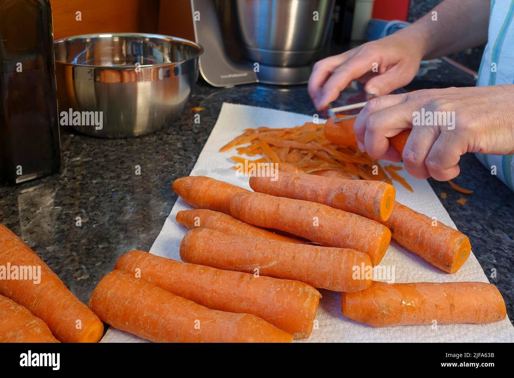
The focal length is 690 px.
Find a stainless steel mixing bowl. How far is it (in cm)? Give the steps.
Position in the image: (125, 80)
Edges: (57, 83), (197, 78)
Span in the image = sqrt((197 - 57)^2 + (83 - 78)^2) = 140 px
Physical span: about 16.6 cm
Depth = focal length * physical span / span in the image = 690 * 16.6 / 140 = 81.8 cm
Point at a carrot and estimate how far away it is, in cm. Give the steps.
Position in the image: (172, 315)
Edges: (91, 295), (288, 341)
Span in the image = sqrt((288 - 91)^2 + (341 - 295)^2) = 202 px
Physical span: about 17.1 cm
Depth = focal length * physical span / span in the image = 690 * 17.1 / 202 = 58.4 cm
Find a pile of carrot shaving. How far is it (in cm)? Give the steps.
Position in the image: (308, 153)
Edges: (229, 142), (411, 187)
Span in the image = sqrt((411 - 229)^2 + (187 - 142)^2) = 187 px
Physical span: about 22.5 cm
Depth = focal length * physical span / span in the image = 690 * 22.5 / 187 = 83.0 cm
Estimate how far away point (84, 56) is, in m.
0.877
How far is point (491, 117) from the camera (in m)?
0.640
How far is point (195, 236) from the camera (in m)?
0.636
